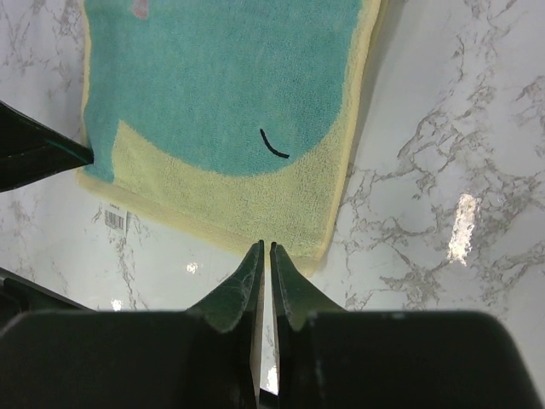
Prompt: Is the surface at (x=413, y=183) less than 10cm away from where the picture was taken? Reply YES or NO.
Response: NO

Prompt: distance from camera to the surface at (x=450, y=55)?
Response: 18.3cm

Prompt: Which is closer to where the photo was taken from, the surface at (x=493, y=43) or the surface at (x=180, y=272)?
Response: The surface at (x=493, y=43)

Prompt: From the surface at (x=493, y=43), how far is the surface at (x=253, y=298)?
Response: 18.6cm

